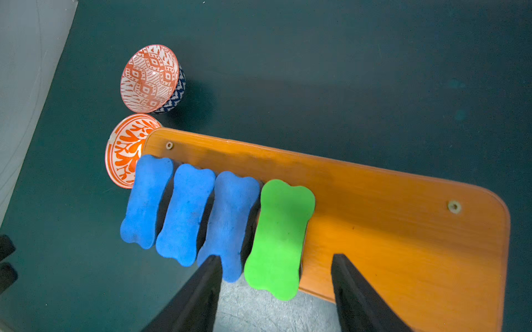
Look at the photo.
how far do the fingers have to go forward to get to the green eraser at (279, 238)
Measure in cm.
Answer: Roughly 3.5 centimetres.
